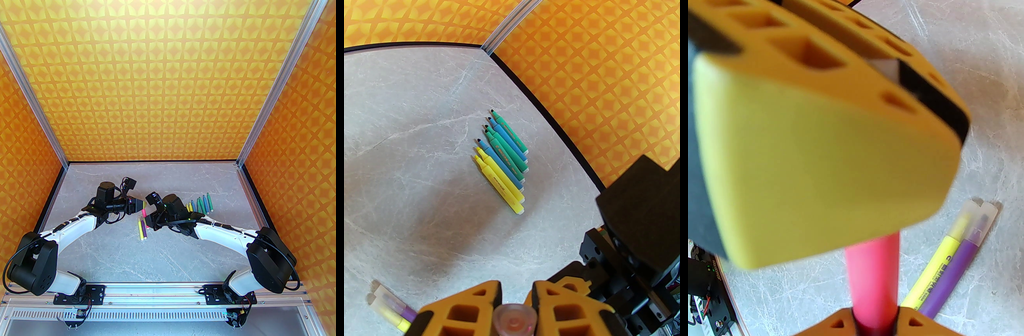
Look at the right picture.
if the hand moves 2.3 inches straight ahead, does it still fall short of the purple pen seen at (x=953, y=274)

yes

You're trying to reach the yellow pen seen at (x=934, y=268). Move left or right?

right

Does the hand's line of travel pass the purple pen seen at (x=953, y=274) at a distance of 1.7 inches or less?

no

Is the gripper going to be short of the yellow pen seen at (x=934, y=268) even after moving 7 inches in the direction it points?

no

